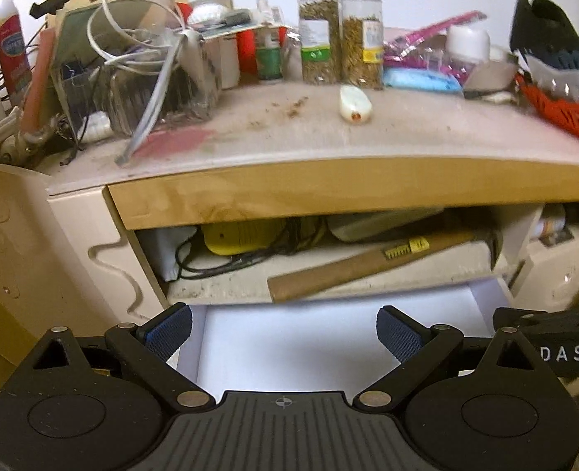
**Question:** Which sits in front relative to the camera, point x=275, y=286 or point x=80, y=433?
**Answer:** Point x=80, y=433

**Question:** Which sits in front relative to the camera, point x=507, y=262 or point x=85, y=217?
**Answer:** Point x=85, y=217

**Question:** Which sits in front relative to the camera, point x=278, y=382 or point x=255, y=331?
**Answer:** Point x=278, y=382

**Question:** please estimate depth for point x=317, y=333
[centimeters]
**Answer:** ~39.3 cm

